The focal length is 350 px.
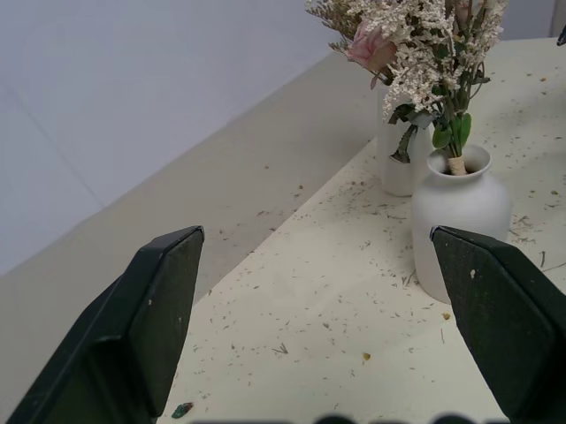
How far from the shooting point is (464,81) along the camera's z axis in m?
0.232

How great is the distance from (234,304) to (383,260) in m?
0.171

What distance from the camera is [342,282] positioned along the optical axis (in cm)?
37.1

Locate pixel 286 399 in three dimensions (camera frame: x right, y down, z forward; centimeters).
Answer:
(0.2, 15.7, 29.4)

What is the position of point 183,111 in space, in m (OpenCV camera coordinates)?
(-0.205, -0.212, 0.714)

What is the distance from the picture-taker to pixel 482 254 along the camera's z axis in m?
0.077

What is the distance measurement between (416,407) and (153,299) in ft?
0.865

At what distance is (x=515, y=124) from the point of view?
489mm

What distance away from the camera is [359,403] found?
0.902 ft

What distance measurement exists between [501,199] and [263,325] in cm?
24.4

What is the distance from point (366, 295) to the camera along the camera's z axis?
1.143 ft

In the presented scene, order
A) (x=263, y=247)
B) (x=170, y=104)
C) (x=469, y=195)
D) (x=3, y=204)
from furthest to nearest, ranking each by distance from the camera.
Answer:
1. (x=170, y=104)
2. (x=3, y=204)
3. (x=263, y=247)
4. (x=469, y=195)

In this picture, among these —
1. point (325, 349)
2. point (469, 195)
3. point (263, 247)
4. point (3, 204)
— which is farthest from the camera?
point (3, 204)

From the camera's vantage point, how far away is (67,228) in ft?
2.030

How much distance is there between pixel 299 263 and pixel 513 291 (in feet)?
1.135

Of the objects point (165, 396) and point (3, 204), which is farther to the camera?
point (3, 204)

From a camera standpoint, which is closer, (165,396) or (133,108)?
(165,396)

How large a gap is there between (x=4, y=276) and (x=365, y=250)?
23.33 inches

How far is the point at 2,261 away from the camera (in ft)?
1.846

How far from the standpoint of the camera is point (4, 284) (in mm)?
562

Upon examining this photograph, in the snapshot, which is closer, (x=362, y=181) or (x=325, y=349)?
(x=325, y=349)

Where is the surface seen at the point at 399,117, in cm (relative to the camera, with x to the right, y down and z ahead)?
(8.0, -6.7, 23.9)

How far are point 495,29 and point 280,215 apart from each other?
12.80 inches
